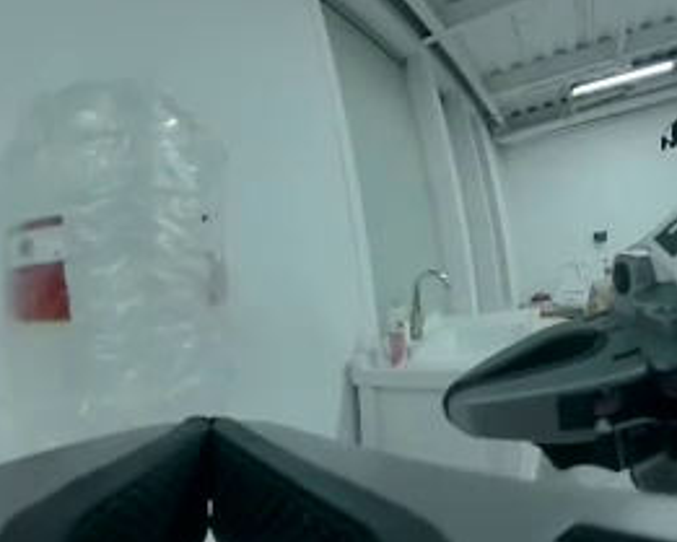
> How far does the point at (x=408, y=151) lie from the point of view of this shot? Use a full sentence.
Looking through the camera, the point at (x=408, y=151) is about 2.850 metres away.
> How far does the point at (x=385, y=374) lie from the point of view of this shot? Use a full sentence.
Looking through the camera, the point at (x=385, y=374) is about 1.216 metres away.
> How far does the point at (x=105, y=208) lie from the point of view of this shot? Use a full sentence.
Looking through the camera, the point at (x=105, y=208) is about 0.314 metres away.
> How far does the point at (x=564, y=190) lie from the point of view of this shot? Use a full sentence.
Looking through the camera, the point at (x=564, y=190) is about 5.897 metres away.
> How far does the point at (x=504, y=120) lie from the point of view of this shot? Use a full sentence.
Looking through the camera, the point at (x=504, y=120) is about 6.193 metres away.
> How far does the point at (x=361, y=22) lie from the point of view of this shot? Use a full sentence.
Looking through the camera, the point at (x=361, y=22) is about 2.568 metres away.
